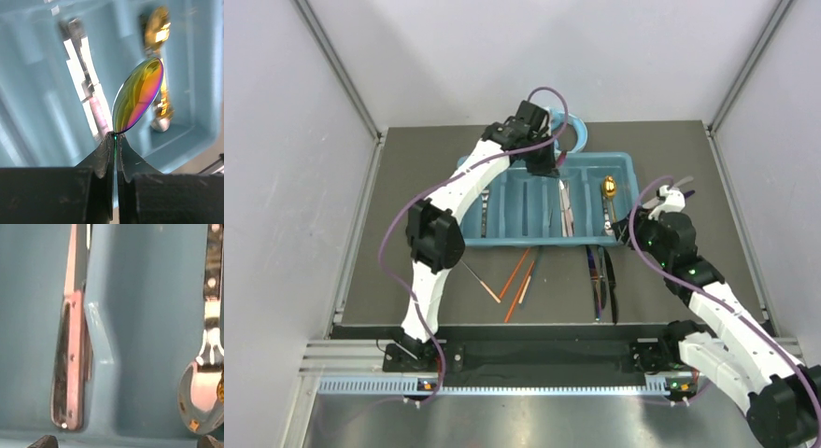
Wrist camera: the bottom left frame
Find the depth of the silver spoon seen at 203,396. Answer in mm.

256 mm

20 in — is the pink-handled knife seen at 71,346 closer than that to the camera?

Yes

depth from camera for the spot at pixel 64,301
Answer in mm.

353 mm

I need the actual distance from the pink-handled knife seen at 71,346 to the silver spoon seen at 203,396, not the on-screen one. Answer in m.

0.124 m

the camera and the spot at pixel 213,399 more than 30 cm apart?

No

